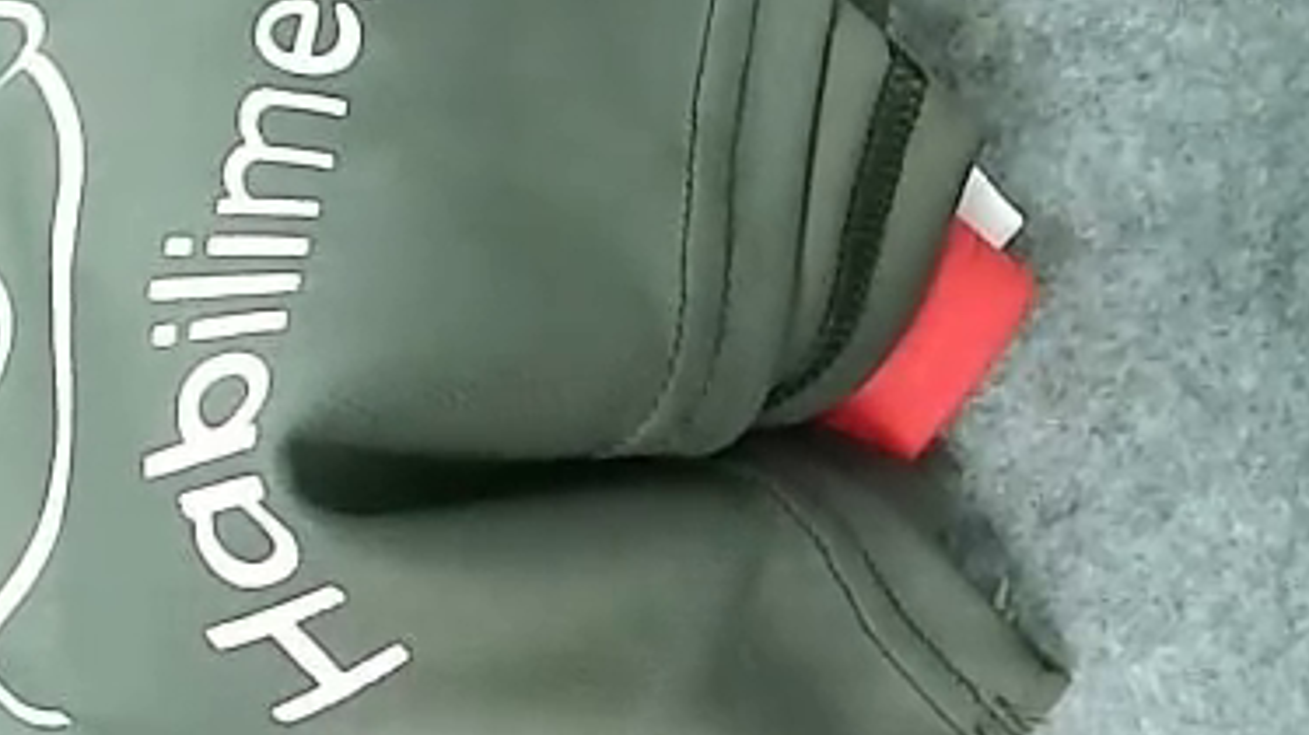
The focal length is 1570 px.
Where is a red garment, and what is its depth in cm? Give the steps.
Position in the image: (932, 351)
Opposite edges: (877, 448), (1017, 214)
Apparent size = √((1017 − 877)² + (448 − 214)²) = 273 px
True size ≈ 4.6 cm
Distance from the camera = focal length × true size / apparent size = 1570 × 4.6 / 273 = 26.5 cm
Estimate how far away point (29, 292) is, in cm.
21.0
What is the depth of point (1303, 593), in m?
0.26
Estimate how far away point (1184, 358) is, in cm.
26.5
